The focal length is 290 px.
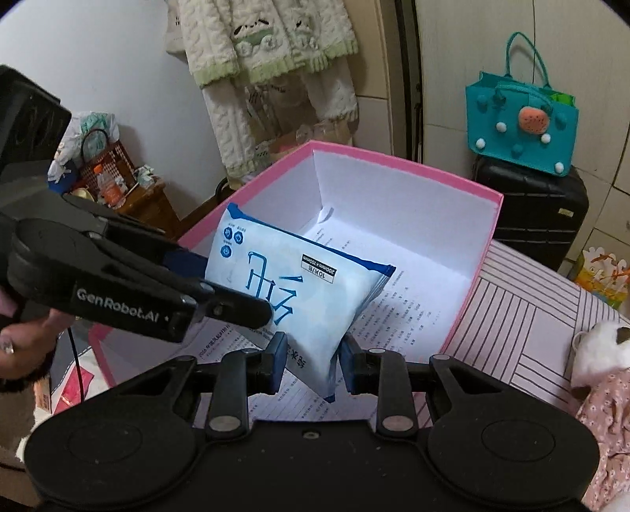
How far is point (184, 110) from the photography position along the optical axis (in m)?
1.108

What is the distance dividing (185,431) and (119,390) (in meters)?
0.029

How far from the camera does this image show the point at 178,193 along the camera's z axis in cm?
130.5

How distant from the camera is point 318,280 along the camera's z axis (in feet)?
0.492

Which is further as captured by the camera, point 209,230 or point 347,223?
point 347,223

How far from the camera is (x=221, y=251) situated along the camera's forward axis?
18.0 centimetres

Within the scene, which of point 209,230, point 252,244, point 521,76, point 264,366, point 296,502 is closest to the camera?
point 296,502

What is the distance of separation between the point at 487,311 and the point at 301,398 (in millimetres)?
190

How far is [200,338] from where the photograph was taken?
273 mm

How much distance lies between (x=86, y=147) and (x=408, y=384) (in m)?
1.211

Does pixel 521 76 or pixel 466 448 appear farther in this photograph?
pixel 521 76

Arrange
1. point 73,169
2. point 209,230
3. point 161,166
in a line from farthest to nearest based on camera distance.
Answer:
point 161,166
point 73,169
point 209,230

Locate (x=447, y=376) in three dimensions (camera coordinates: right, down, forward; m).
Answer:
(0.043, 0.033, 0.081)

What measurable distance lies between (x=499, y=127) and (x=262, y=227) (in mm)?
675

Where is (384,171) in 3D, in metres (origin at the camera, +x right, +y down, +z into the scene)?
(0.068, -0.094, 0.255)

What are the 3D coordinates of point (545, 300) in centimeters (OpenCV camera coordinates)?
(24.4, 2.9, 23.2)

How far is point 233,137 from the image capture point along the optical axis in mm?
789

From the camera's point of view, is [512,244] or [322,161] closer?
[322,161]

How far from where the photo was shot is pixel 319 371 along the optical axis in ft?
0.480

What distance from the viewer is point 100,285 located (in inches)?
3.20

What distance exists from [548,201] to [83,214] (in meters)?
0.846

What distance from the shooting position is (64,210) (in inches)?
4.67

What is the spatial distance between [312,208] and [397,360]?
0.264 m
